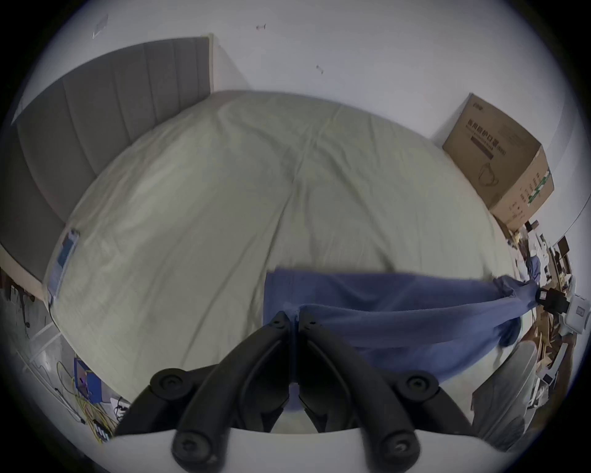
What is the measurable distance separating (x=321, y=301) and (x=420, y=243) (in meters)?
0.222

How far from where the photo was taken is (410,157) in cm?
48.6

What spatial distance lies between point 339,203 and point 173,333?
0.300 meters

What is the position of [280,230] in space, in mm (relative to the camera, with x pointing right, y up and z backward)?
(-20, 10, -236)

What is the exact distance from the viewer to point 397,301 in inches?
7.60

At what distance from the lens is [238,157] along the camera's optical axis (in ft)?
1.044

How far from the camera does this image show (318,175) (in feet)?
1.042

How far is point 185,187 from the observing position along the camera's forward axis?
25.9 cm

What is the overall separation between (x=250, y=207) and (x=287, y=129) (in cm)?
30.4

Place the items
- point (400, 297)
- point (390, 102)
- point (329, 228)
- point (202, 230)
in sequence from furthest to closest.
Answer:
point (390, 102), point (329, 228), point (202, 230), point (400, 297)

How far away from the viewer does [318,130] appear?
444mm

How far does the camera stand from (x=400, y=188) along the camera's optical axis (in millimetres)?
349

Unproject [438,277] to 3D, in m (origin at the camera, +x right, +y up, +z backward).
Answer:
(0.243, -0.068, -0.229)

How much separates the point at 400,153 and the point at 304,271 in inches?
21.50

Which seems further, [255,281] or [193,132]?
[193,132]

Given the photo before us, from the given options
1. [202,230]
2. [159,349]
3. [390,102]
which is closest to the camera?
[159,349]

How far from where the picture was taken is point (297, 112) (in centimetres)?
52.0

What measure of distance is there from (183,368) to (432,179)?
72.0cm

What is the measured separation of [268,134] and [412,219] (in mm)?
385

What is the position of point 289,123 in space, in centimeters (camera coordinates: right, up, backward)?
(-1.8, 33.7, -44.7)

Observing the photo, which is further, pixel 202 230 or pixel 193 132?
pixel 193 132

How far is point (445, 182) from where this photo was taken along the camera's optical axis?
1.500 ft

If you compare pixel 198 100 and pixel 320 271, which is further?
pixel 198 100
